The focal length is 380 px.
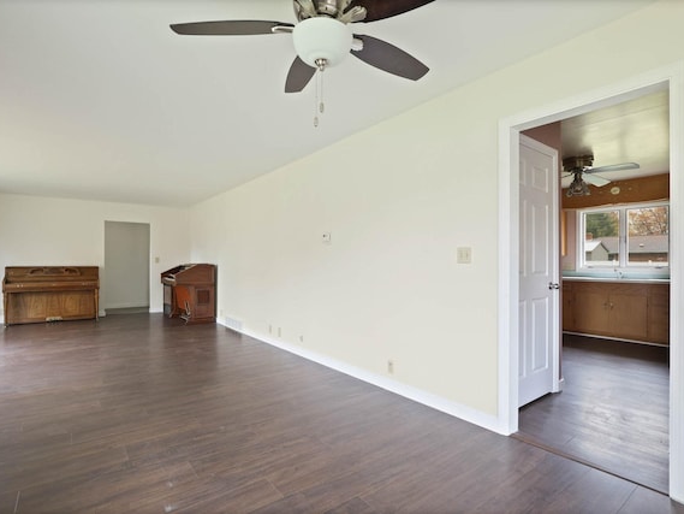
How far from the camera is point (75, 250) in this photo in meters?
7.30

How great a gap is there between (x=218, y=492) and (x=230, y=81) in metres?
2.47

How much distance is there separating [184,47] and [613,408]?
12.7 feet

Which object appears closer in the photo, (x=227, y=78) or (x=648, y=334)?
(x=227, y=78)

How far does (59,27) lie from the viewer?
1.92 meters

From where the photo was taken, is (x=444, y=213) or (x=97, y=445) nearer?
(x=97, y=445)

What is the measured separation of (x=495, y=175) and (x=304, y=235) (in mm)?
2404

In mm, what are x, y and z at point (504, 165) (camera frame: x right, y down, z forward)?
(1053, -595, 2488)

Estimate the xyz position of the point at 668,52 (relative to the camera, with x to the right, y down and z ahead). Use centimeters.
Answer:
(156, -98, 185)

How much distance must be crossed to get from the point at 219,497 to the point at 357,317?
2077 mm

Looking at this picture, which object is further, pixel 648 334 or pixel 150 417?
pixel 648 334

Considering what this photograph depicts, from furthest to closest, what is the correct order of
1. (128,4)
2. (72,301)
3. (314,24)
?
(72,301)
(128,4)
(314,24)

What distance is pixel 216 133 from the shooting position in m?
3.59

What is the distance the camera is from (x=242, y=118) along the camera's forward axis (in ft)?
10.6

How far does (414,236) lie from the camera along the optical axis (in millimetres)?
3066

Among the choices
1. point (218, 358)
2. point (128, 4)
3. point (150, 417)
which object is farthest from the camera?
point (218, 358)

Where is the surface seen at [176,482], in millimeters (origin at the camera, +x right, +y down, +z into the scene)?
(-852, 1152, 1910)

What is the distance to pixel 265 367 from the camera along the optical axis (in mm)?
3969

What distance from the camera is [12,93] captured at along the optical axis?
8.70ft

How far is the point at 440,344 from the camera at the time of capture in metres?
2.87

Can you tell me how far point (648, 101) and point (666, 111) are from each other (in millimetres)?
381

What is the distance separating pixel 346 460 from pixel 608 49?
2.65m

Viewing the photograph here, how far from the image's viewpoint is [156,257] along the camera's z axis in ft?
26.7
